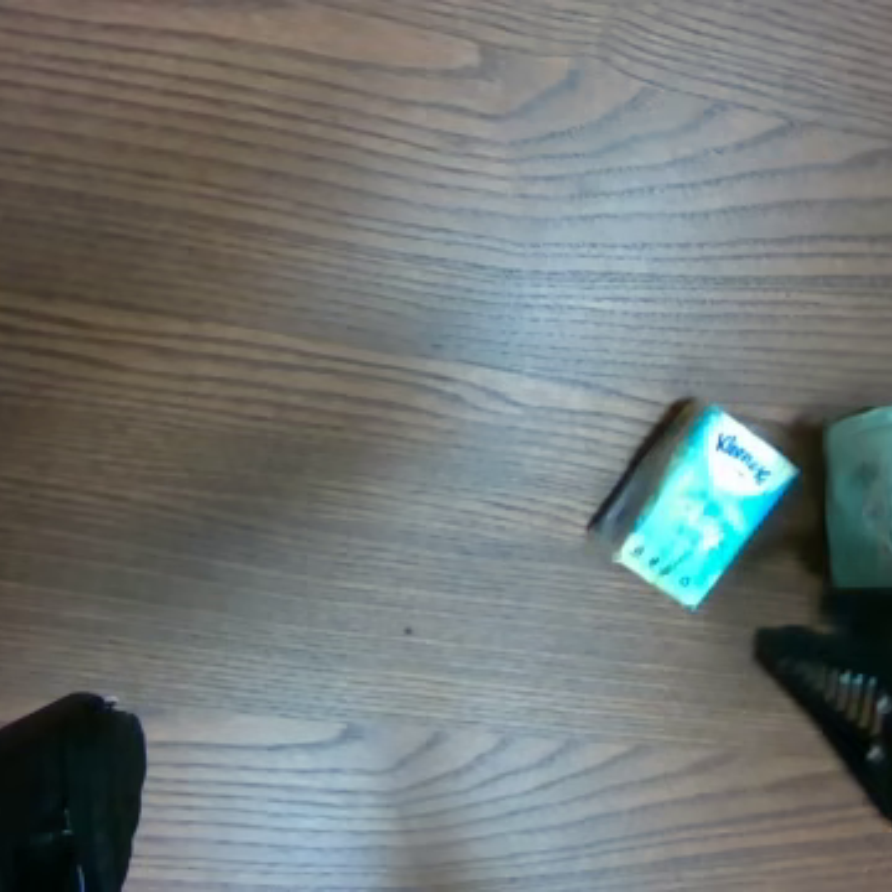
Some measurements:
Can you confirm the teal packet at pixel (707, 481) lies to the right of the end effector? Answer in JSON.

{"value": true}

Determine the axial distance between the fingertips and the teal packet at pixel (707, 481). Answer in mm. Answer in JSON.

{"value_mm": 214}

